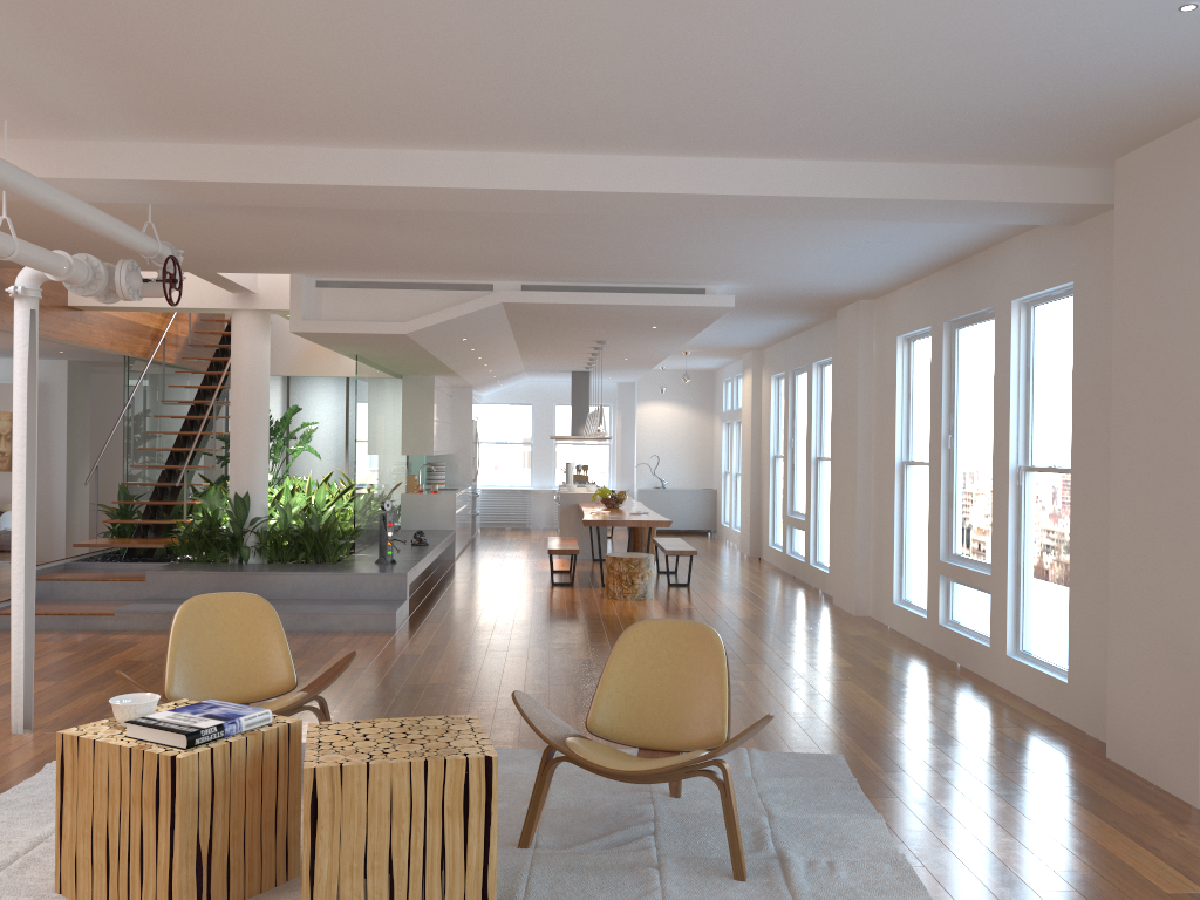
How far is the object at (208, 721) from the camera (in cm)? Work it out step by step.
Endpoints: (138, 739), (261, 707)
Actual size: about 39.8 cm
Apparent size = sqrt((261 - 138)^2 + (739 - 707)^2) = 127 px
Focal length: about 1040 px
Distance from the camera = focal length * actual size / apparent size = 1040 * 39.8 / 127 = 325.9 cm
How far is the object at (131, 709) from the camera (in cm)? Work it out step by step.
Endpoints: (113, 712), (160, 696)
Actual size: about 16.0 cm
Apparent size = sqrt((160 - 113)^2 + (712 - 696)^2) = 50 px
Distance from the camera = focal length * actual size / apparent size = 1040 * 16.0 / 50 = 332.8 cm
